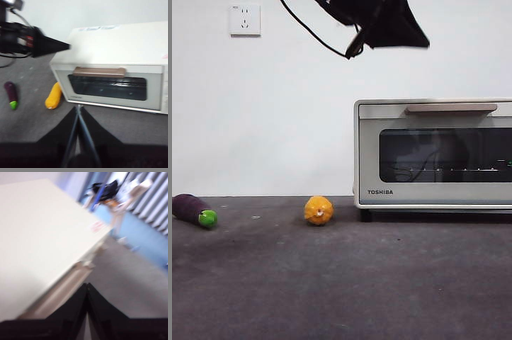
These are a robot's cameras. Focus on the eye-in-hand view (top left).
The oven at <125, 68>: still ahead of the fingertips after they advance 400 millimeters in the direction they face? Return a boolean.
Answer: false
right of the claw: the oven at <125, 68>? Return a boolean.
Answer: true
